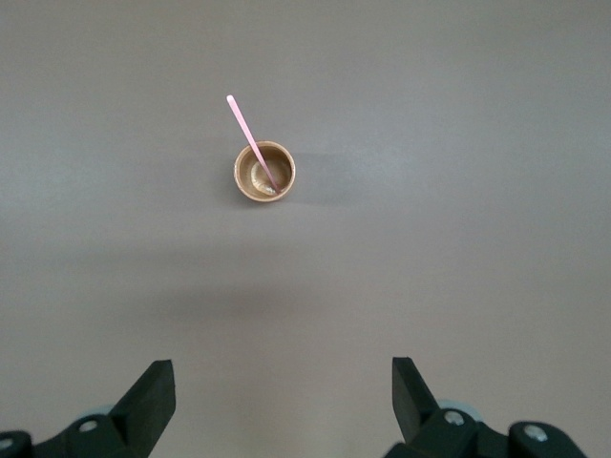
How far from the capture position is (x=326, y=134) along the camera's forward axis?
1.983 feet

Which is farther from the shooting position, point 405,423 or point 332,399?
point 332,399

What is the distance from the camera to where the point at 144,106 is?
599mm

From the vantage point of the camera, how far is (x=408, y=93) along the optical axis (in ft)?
1.962

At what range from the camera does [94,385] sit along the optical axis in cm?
64.5

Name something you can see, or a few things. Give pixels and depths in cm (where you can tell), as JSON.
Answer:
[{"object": "chopstick", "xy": [253, 143], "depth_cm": 47.3}, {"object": "orange cup", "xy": [261, 173]}]

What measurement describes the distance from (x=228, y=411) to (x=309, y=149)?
480mm

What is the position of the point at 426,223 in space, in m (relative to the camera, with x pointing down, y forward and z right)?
(-0.011, 0.620, 0.199)

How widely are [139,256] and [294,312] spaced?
0.916 feet

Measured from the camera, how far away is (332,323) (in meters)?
0.637

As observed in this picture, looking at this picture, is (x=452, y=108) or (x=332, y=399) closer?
(x=452, y=108)

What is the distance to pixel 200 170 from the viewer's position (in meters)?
0.609

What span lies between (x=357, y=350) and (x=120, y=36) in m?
0.651

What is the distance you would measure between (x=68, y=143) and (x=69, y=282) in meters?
0.235

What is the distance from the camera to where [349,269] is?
627 millimetres

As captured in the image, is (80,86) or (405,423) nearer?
(405,423)

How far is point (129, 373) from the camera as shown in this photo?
0.644 meters

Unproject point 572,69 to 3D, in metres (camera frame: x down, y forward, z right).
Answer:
(-0.263, 0.596, 0.430)
